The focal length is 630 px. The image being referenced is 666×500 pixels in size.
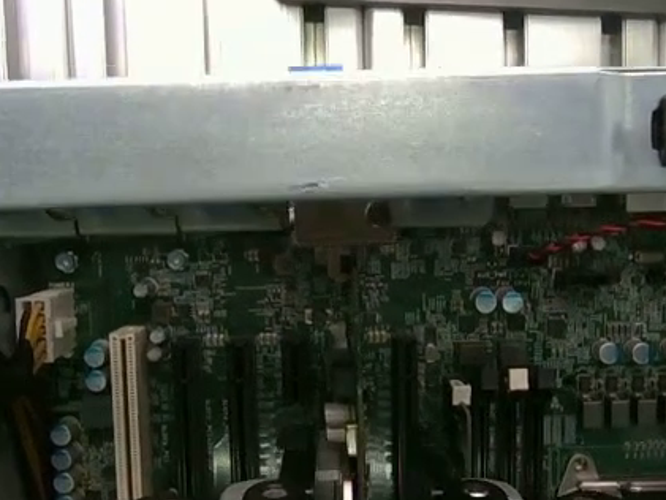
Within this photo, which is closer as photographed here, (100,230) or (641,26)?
(100,230)

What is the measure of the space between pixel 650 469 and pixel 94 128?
23.9cm

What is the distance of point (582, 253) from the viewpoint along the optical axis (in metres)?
0.228

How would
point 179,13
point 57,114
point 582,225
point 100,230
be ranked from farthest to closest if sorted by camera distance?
point 179,13 > point 582,225 > point 100,230 > point 57,114

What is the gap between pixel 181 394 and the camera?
0.766 feet

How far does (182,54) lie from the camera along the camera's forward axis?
24.7 cm

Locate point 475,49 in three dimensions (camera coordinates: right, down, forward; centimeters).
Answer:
(5.7, -8.0, 24.7)

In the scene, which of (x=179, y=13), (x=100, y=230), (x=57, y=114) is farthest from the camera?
(x=179, y=13)

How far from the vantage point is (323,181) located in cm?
8.2

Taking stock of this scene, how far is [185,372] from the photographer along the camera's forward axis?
23.2 cm

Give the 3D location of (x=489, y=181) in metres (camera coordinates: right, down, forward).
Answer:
(0.021, -0.009, 0.082)

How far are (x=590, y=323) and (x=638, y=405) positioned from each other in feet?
0.115

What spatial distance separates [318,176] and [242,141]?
1.1 cm

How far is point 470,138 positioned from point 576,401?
0.185 m

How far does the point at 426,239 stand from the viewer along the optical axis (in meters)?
0.232

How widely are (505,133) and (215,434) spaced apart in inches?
7.42

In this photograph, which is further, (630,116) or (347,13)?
(347,13)

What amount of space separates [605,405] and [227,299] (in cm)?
14.7

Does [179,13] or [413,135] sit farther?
[179,13]

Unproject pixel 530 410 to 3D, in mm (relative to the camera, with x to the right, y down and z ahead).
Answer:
(74, 60, 231)

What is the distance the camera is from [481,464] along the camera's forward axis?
0.233 metres

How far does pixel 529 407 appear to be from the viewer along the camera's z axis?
230 mm

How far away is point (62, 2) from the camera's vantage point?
24.6 centimetres
